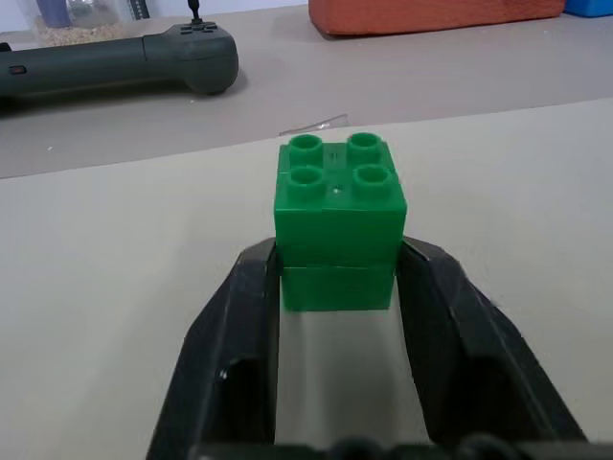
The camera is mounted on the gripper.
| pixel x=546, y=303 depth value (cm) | 10.4 |
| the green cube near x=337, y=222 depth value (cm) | 8.9 |
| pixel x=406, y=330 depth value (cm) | 9.8 |
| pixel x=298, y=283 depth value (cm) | 10.6 |
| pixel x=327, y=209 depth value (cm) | 8.7 |
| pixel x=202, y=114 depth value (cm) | 25.3 |
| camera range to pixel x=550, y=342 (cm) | 9.4 |
